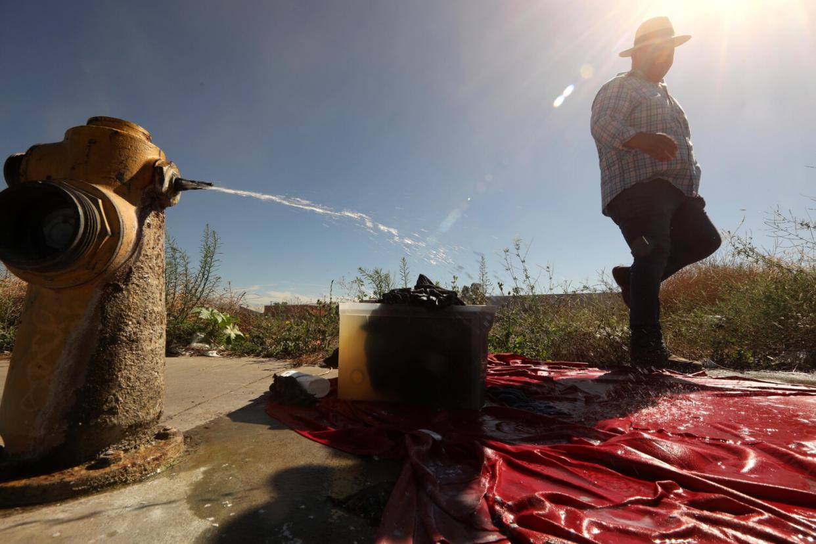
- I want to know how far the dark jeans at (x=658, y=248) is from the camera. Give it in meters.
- 2.139 m
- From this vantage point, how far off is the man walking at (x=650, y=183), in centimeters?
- 218.7 cm
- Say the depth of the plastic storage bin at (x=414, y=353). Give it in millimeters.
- 1635 mm
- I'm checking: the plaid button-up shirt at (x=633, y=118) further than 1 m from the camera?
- yes
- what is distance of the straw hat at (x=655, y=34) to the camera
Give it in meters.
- 2.342 m
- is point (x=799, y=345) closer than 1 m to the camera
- no
